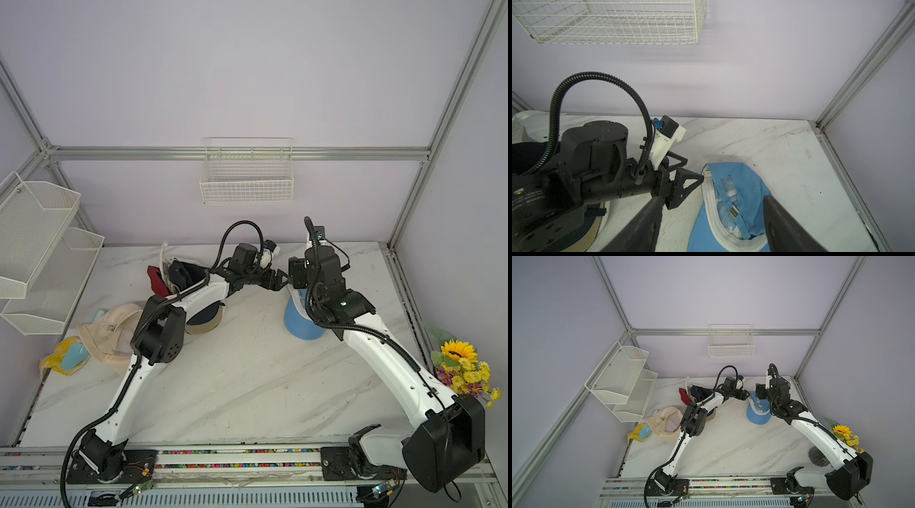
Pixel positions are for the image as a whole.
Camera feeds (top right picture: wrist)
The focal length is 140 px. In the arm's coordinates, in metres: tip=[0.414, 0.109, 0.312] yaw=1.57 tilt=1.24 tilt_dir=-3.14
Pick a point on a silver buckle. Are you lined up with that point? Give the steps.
Silver buckle: at (734, 212)
Going straight down, the gripper lands at: (712, 249)
Gap right in the picture ≈ 0.051 m
Gap up in the picture ≈ 0.063 m
Picture right, in the arm's axes = (cos(yaw), sin(yaw)) = (cos(1.57), sin(1.57)) = (0.001, 1.000)
Picture up, in the arm's axes = (-sin(yaw), cos(yaw)) = (-1.000, 0.001)
Move = gap right · picture right + gap up · picture up = 0.051 · (0.001, 1.000) + 0.063 · (-1.000, 0.001) = (-0.063, 0.051) m
New position = tip + move = (0.414, 0.109) + (-0.063, 0.051) = (0.351, 0.160) m
Length of the move = √((-0.063)² + 0.051²) = 0.081 m
Lined up (within 0.02 m)? 0.081 ≥ 0.02, so no
